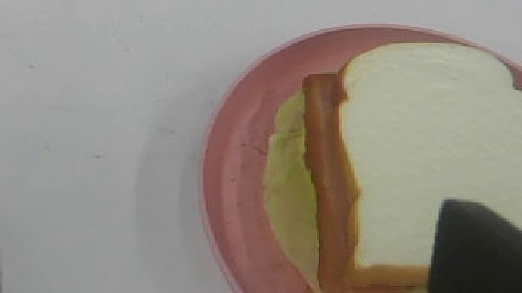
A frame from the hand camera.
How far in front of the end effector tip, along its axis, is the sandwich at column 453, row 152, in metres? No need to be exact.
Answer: 0.20m
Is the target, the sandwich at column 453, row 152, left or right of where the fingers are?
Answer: Right
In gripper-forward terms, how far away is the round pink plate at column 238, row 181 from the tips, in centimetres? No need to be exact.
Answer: 23cm
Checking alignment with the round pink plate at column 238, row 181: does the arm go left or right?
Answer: Right
